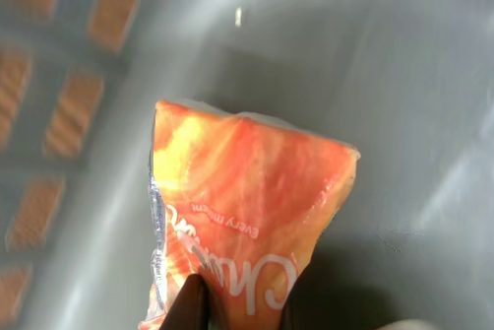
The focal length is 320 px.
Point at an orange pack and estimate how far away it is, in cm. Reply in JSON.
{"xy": [251, 178], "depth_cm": 7.6}
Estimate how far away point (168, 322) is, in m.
0.066
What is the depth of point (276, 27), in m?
0.097
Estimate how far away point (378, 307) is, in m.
0.093
